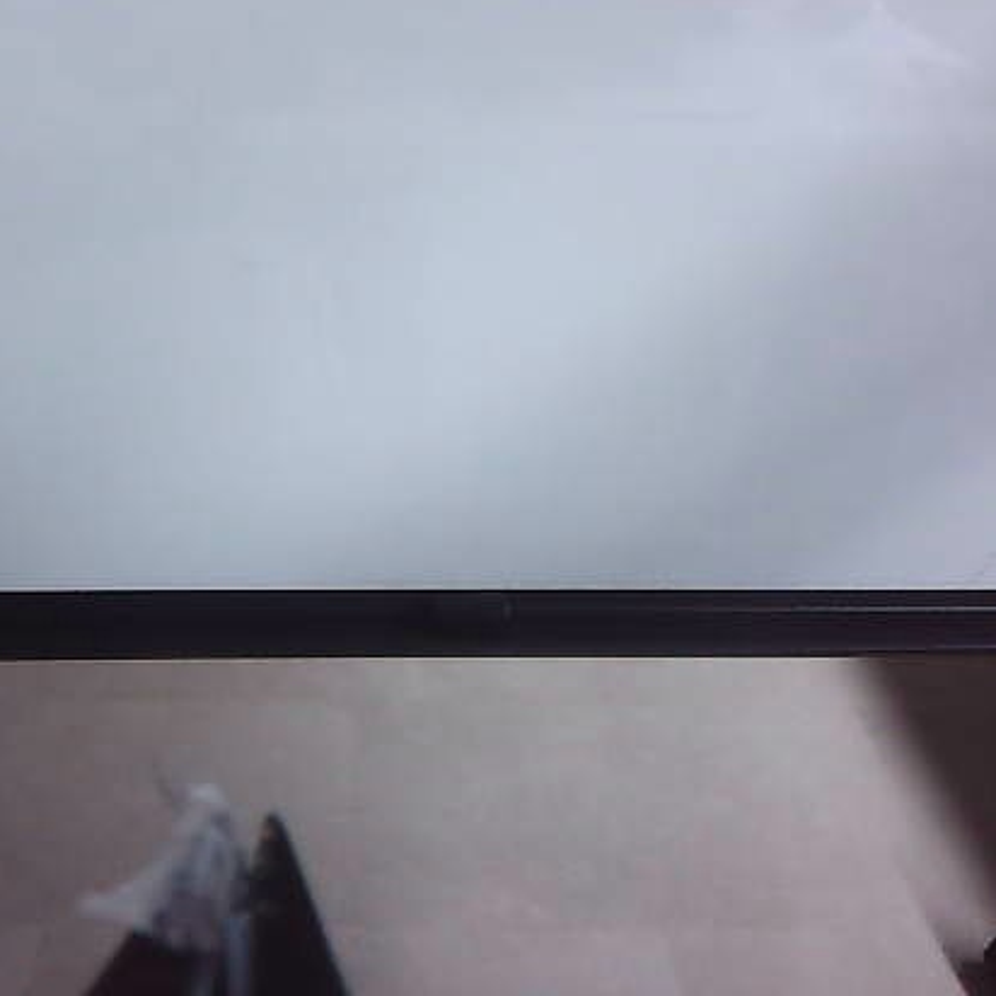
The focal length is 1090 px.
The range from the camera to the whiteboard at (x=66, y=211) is 38.4cm.
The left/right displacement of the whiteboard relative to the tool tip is 9.2cm to the left.
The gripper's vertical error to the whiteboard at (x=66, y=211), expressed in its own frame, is 4.3cm down.
